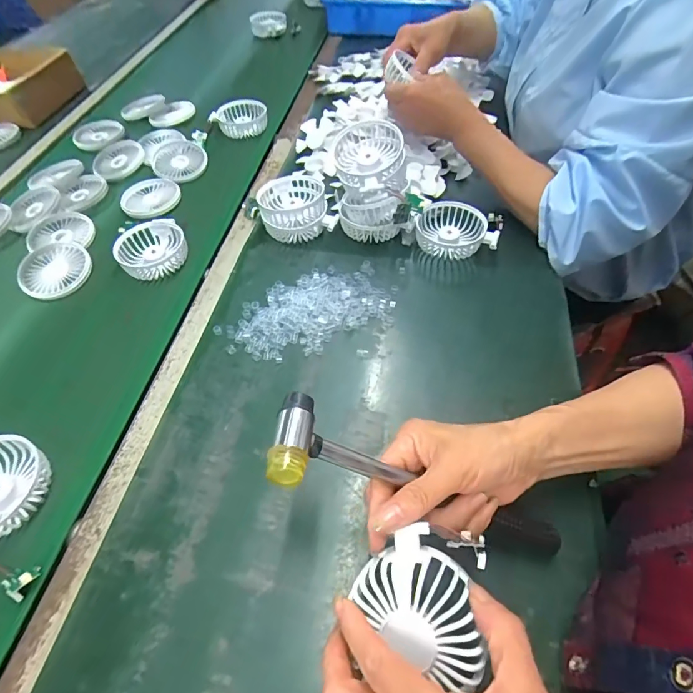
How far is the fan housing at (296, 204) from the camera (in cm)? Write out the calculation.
Endpoints: (262, 222), (326, 196)
Physical span ≈ 9.5 cm
Span in pixels = √((326 − 262)² + (222 − 196)²) = 69 px
Focal length ≈ 420 px
Distance from the camera = focal length × physical span / span in pixels = 420 × 9.5 / 69 = 57.8 cm
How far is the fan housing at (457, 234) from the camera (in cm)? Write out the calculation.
Endpoints: (414, 230), (500, 231)
Physical span ≈ 11.4 cm
Span in pixels = √((500 − 414)² + (231 − 230)²) = 86 px
Distance from the camera = focal length × physical span / span in pixels = 420 × 11.4 / 86 = 55.7 cm
